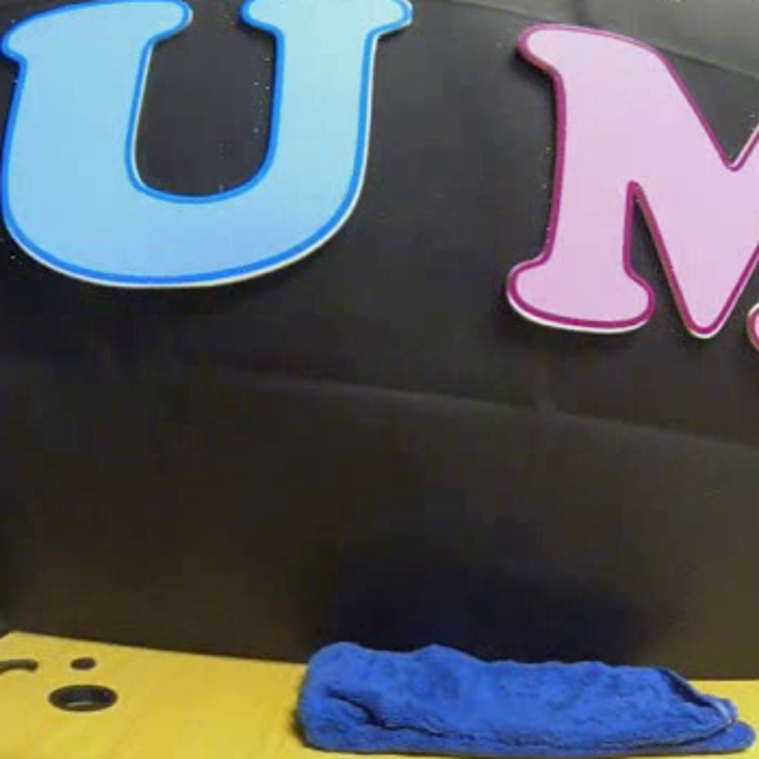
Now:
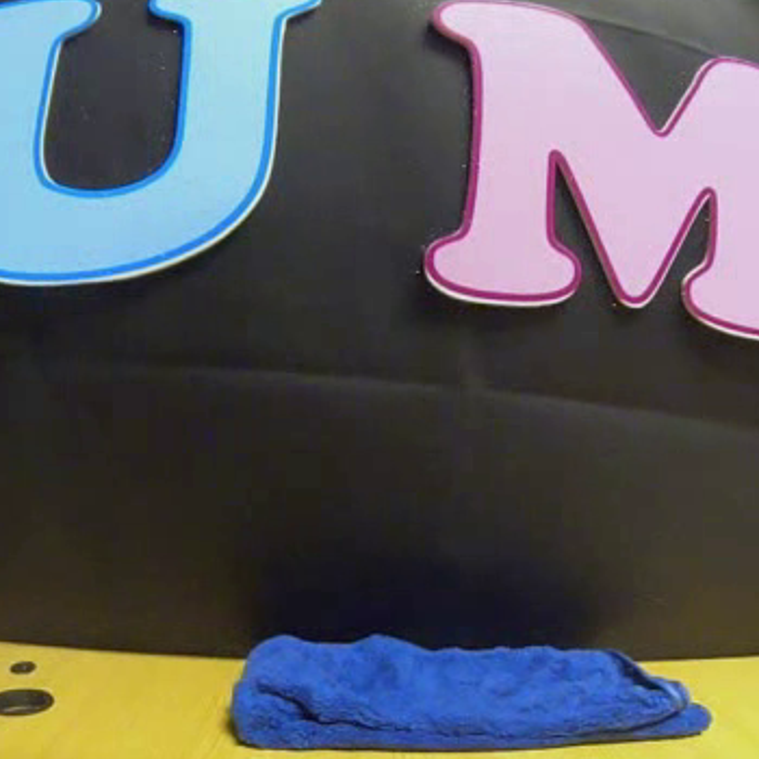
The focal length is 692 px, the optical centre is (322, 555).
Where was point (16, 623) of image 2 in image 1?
[78, 620]
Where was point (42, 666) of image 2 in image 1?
[103, 663]
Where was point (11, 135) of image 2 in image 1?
[102, 136]
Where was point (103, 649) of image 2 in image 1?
[165, 649]
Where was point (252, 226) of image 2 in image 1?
[342, 241]
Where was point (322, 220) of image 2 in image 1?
[407, 237]
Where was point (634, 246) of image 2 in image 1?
[704, 277]
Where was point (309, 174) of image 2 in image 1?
[396, 192]
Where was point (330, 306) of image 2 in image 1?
[413, 323]
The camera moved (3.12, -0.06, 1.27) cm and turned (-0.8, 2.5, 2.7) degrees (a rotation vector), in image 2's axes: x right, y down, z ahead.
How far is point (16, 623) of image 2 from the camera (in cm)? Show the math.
Same point in image 1: (78, 620)
Lens distortion: too large to triangulate
Depth by eye ≈ 60.4 cm
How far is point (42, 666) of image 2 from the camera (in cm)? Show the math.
Same point in image 1: (103, 663)
Lens distortion: too large to triangulate
Depth by eye ≈ 58.4 cm
